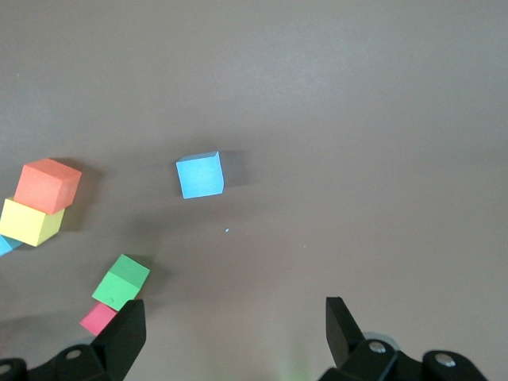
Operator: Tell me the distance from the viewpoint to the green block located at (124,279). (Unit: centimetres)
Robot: roughly 50.8 cm
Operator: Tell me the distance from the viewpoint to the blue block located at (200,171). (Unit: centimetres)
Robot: roughly 46.6 cm
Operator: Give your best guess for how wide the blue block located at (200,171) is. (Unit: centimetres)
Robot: roughly 6.5 cm
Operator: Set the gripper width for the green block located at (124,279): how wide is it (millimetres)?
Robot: roughly 61 mm
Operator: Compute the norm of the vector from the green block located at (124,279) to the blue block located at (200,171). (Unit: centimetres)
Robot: roughly 22.7 cm
